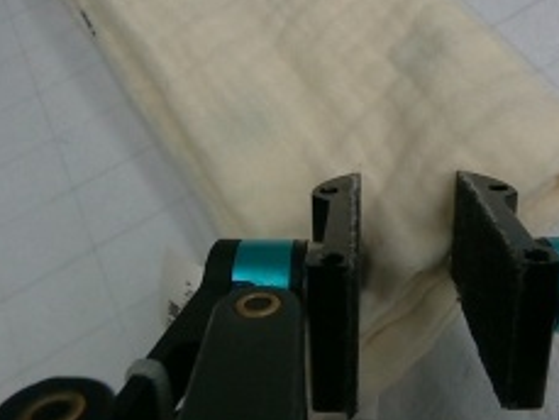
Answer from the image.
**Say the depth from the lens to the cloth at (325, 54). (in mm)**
130

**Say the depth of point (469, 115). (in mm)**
102

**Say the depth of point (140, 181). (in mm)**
143

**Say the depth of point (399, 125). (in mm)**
109

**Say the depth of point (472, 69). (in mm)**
110

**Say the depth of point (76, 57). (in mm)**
171

